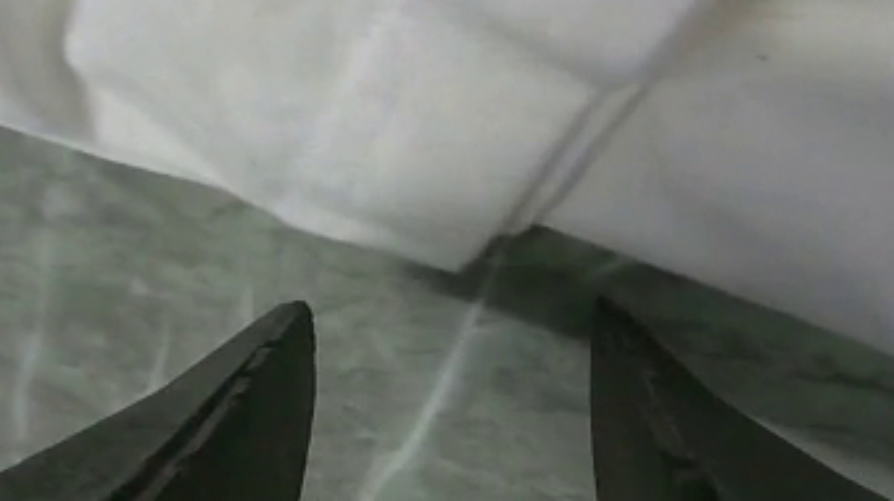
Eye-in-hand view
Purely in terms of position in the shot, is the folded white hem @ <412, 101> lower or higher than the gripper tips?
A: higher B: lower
A
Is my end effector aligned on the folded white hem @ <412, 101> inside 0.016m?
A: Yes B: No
B
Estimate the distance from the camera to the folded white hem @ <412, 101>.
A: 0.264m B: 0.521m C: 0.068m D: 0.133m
D
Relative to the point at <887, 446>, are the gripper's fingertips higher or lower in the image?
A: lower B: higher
B
